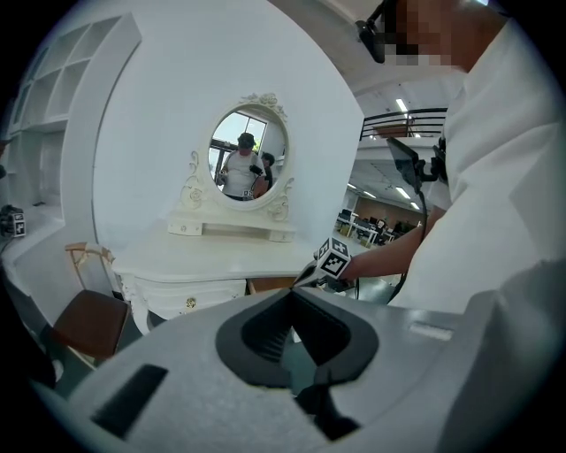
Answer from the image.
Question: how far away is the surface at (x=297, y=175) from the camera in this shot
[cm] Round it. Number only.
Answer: 93

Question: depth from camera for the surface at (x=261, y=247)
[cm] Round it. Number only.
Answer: 75

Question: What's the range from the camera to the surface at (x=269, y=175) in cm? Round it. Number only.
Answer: 86

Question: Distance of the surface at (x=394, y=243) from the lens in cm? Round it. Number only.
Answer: 30

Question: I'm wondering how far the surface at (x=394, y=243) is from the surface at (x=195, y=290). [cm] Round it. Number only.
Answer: 65

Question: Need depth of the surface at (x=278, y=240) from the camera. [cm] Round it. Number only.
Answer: 87

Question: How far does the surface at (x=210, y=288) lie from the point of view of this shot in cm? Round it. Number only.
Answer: 43

